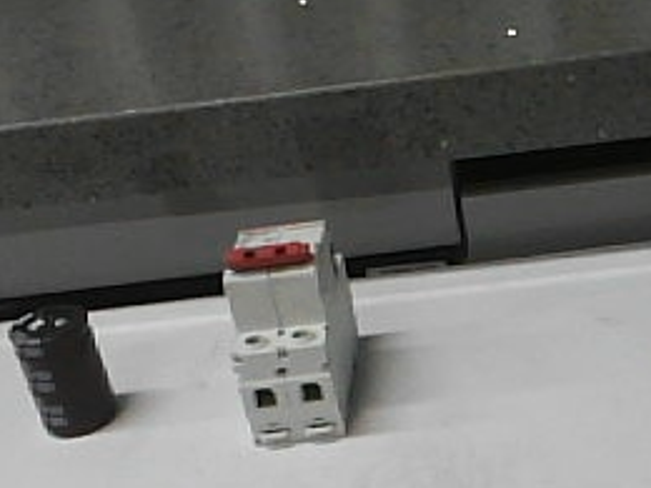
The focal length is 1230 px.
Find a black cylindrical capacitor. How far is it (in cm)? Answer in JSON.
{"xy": [56, 346], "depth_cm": 47.8}
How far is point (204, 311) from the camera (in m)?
0.577
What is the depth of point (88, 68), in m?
0.600
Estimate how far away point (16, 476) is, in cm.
47.8
